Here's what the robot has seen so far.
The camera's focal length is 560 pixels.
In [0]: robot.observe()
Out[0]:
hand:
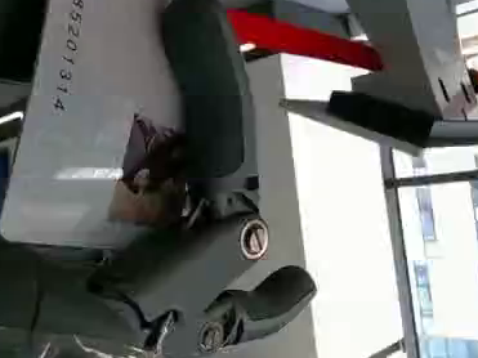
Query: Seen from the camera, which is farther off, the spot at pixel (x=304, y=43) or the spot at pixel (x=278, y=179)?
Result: The spot at pixel (x=278, y=179) is the more distant one.
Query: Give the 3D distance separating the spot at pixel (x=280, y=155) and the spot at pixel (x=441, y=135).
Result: Best guess: 181.9 cm.
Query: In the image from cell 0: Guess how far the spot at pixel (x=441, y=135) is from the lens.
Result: Close to 94.1 cm.
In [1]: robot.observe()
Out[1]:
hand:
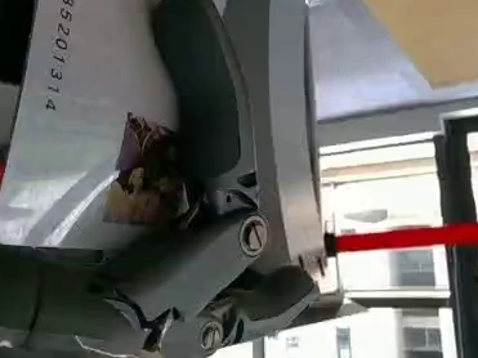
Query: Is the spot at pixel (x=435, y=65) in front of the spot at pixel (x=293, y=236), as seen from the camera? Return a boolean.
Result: true
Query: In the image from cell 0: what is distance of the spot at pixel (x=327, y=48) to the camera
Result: The camera is 97.2 cm from the spot at pixel (x=327, y=48).
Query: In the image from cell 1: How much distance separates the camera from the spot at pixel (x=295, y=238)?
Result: The spot at pixel (x=295, y=238) sits about 122.4 cm away.
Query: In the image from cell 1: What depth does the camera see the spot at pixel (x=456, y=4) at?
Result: Close to 39.1 cm.
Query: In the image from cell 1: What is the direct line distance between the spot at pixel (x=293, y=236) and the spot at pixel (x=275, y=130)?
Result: About 23.3 cm, straight-line.
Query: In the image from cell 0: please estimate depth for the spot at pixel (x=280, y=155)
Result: It's about 275.4 cm away.
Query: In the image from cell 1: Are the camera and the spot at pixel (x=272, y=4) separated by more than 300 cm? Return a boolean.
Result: false
